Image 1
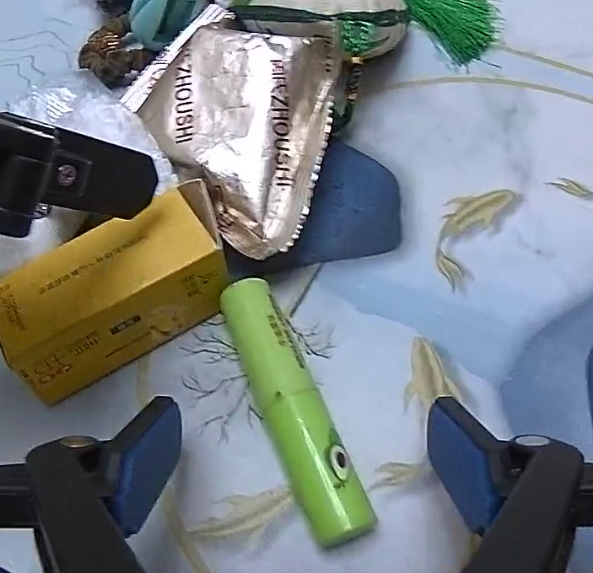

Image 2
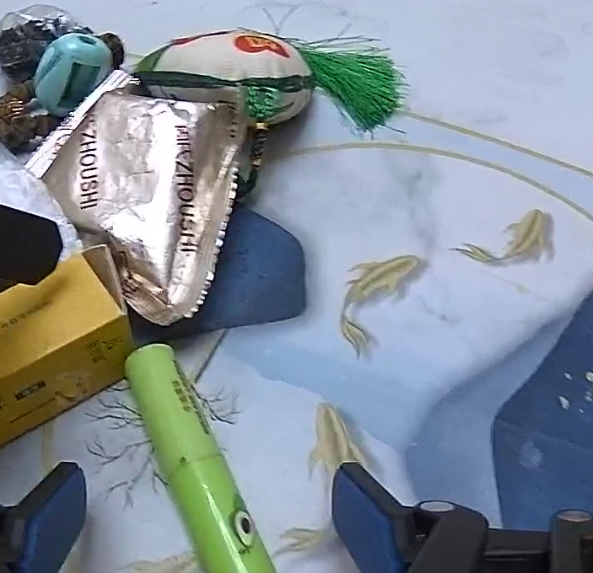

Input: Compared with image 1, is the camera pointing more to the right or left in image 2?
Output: right
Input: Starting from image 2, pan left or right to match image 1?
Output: left
